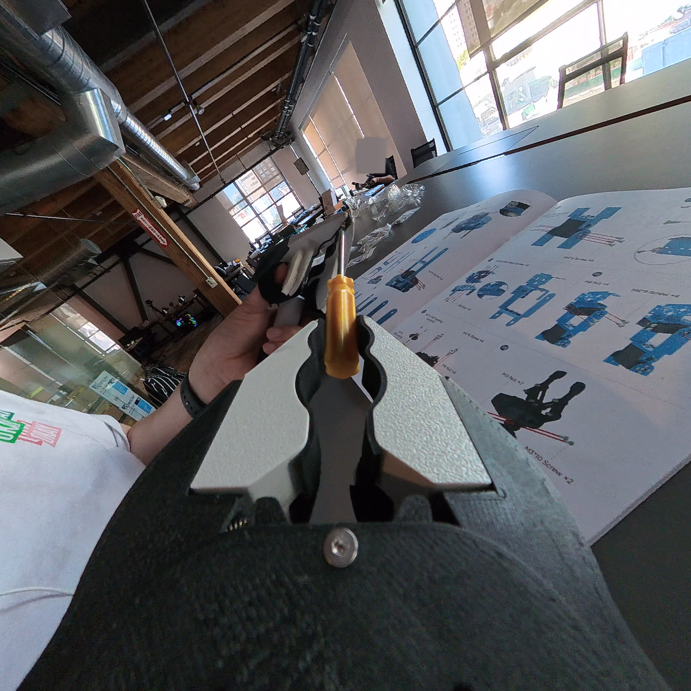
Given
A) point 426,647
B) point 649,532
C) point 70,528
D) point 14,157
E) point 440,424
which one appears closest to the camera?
point 426,647

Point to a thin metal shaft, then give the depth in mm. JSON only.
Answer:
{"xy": [340, 251], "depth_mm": 241}

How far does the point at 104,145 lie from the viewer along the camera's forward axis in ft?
7.86

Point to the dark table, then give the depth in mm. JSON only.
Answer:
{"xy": [598, 149], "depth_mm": 347}

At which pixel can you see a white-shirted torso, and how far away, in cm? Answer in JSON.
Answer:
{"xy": [55, 505], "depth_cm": 21.6}

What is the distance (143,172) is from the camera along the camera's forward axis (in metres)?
4.36

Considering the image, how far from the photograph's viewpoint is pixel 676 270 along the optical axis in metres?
0.17

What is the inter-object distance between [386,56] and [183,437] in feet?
20.25

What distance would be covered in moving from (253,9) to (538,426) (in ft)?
18.04

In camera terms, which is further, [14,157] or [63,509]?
[14,157]

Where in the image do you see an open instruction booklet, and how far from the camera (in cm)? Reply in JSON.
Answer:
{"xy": [560, 299], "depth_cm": 20.3}

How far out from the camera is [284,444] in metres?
0.07

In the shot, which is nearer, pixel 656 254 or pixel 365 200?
pixel 656 254

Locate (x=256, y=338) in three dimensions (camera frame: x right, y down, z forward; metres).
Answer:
(-0.089, -0.007, 0.290)

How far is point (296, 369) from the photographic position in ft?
0.32

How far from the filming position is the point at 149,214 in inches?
129.22

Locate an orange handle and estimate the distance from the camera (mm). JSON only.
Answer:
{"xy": [342, 336], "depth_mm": 136}

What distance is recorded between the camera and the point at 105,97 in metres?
2.39

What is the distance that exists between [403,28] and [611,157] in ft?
19.18

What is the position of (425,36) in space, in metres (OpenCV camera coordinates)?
(1.107, -4.292, 4.027)

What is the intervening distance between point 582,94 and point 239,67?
4760mm

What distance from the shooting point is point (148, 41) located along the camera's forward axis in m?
2.74
